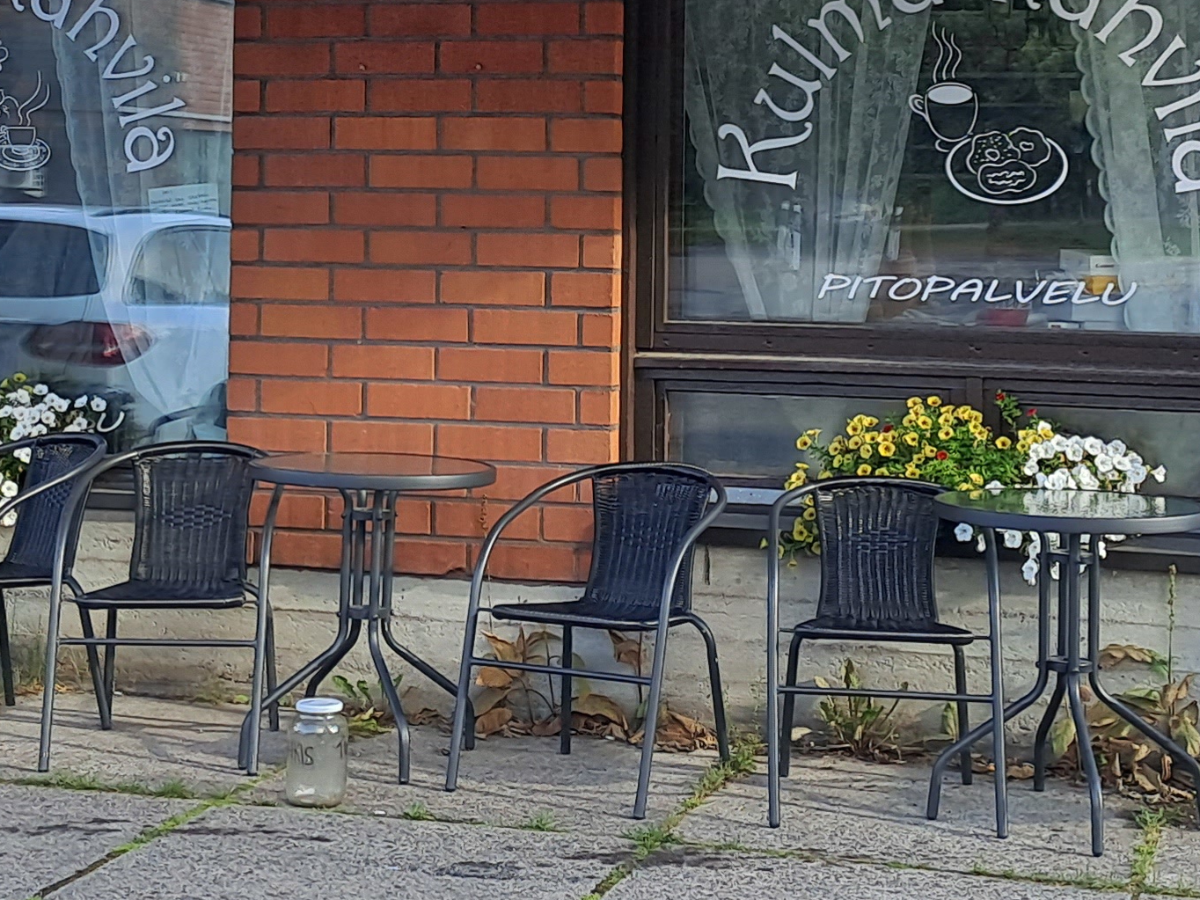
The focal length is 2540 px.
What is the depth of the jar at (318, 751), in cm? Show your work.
Endpoints: (324, 695), (312, 806)
True span: about 25.4 cm
Span in pixels = sqrt((324 - 312)^2 + (806 - 695)^2) = 112 px
Distance from the camera = focal length * true span / span in pixels = 2540 * 25.4 / 112 = 576.0 cm
